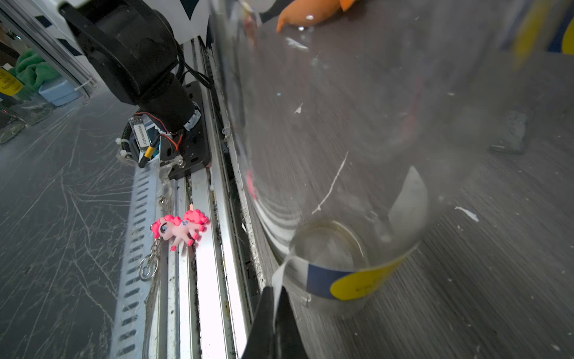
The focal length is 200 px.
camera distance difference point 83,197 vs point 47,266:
0.05 m
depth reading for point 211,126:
0.29 m
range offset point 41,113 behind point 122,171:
0.20 m
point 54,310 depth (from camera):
0.21 m
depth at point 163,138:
0.29 m
